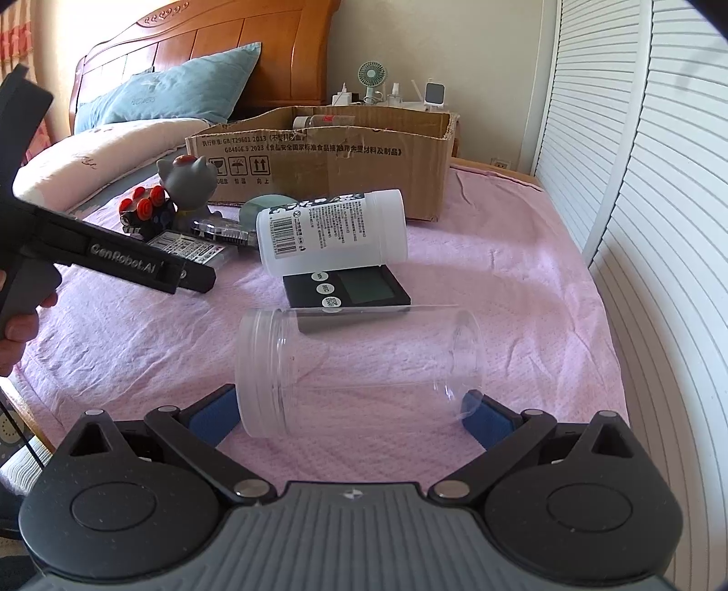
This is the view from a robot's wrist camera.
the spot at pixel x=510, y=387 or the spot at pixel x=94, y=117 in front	the spot at pixel x=510, y=387
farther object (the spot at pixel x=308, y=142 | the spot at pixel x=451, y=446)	the spot at pixel x=308, y=142
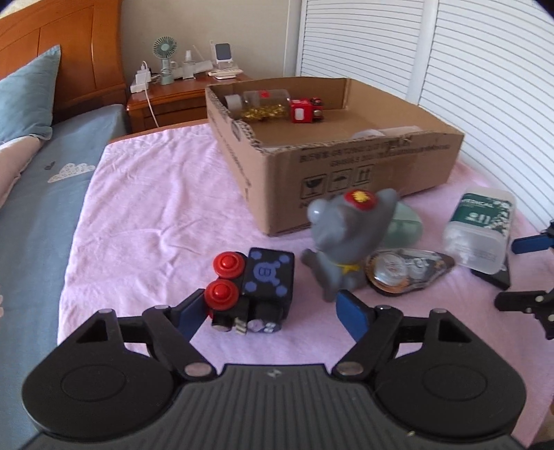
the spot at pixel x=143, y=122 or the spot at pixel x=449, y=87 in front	the spot at pixel x=449, y=87
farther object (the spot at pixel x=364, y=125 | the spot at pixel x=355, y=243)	the spot at pixel x=364, y=125
